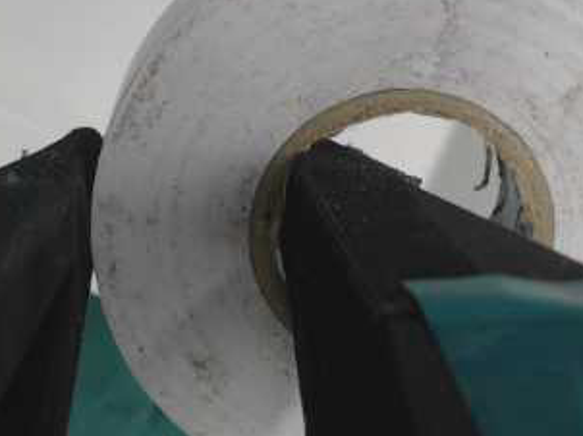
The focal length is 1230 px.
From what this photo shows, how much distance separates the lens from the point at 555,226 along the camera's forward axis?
144 millimetres

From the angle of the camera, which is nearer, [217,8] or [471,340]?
[471,340]

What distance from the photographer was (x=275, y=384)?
154 millimetres

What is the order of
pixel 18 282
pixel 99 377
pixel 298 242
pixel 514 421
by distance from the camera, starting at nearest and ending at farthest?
pixel 514 421 < pixel 18 282 < pixel 298 242 < pixel 99 377

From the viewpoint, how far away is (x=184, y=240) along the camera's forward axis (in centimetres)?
14.7

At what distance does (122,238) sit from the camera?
5.76 inches

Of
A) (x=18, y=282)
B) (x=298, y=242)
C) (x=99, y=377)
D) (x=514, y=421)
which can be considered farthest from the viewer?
(x=99, y=377)

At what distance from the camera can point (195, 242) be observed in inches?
5.79

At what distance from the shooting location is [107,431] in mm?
349

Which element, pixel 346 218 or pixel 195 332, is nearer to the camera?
pixel 346 218

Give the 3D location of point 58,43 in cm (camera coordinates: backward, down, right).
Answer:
(-32.6, -4.7, -6.3)

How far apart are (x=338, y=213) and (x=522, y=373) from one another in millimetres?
37

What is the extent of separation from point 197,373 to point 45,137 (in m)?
0.190

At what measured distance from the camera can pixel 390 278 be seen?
0.323 feet

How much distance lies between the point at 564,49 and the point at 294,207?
3.4 centimetres

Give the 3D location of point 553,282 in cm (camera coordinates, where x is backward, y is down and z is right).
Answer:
(-9.8, 0.5, 2.0)

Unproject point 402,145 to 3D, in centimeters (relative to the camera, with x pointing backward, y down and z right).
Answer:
(-33.6, -2.0, 3.0)

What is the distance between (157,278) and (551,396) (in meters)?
0.075

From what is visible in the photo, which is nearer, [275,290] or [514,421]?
[514,421]

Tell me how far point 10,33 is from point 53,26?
0.012 meters

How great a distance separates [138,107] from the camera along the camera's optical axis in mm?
140

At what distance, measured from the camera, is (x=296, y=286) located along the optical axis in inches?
5.37
